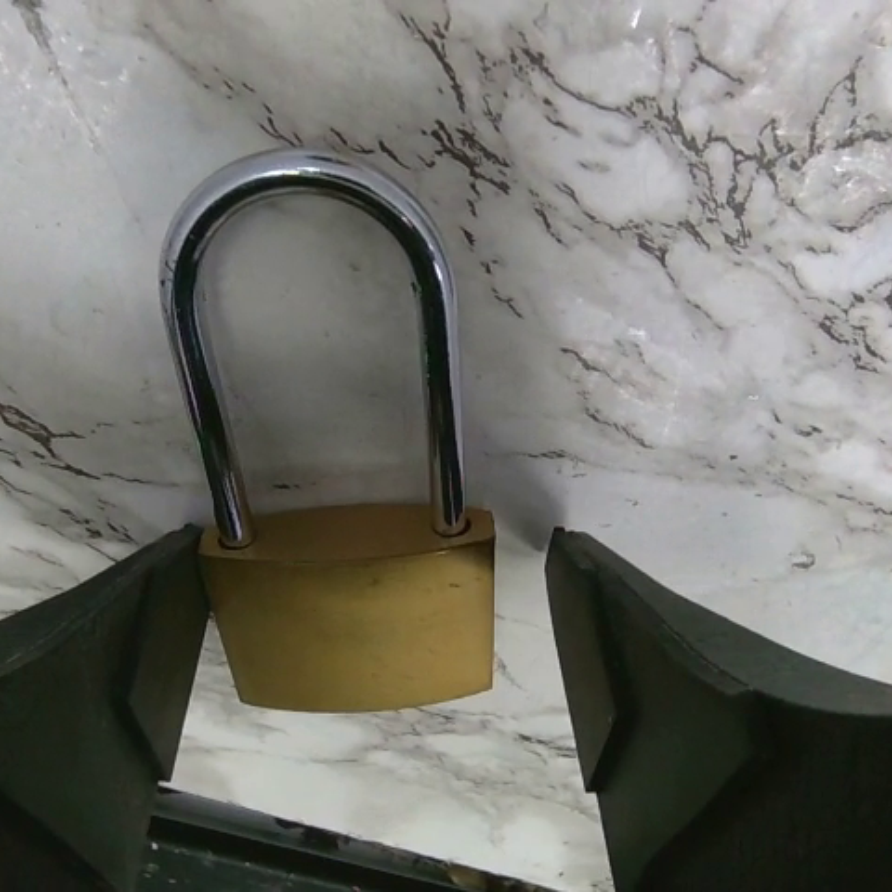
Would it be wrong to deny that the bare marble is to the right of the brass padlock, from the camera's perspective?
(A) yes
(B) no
A
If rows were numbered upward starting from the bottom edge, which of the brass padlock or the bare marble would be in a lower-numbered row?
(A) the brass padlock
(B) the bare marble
A
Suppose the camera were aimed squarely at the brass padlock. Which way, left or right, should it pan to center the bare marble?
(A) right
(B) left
A
